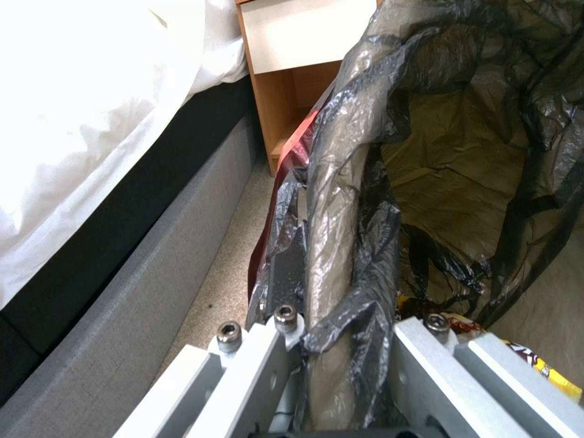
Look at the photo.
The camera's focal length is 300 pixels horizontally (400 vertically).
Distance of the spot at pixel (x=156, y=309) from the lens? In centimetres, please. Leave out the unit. 54.9
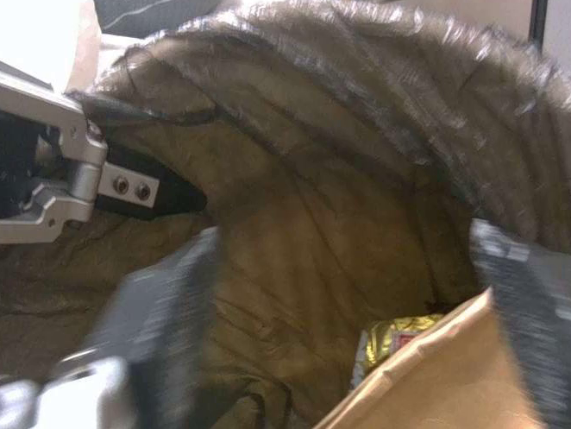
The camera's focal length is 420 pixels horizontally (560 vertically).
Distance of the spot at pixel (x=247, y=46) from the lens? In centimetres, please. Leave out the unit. 17.6
